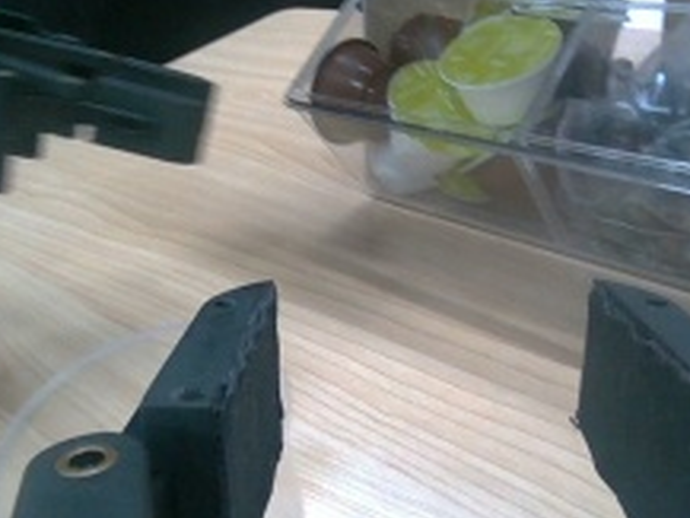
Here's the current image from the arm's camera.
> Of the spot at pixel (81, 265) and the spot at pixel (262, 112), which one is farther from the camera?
the spot at pixel (262, 112)
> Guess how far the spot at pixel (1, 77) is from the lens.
239 mm
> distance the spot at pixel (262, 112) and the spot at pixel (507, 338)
329 mm
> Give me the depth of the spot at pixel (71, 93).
255 mm
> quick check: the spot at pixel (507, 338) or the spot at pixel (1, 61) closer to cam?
the spot at pixel (1, 61)
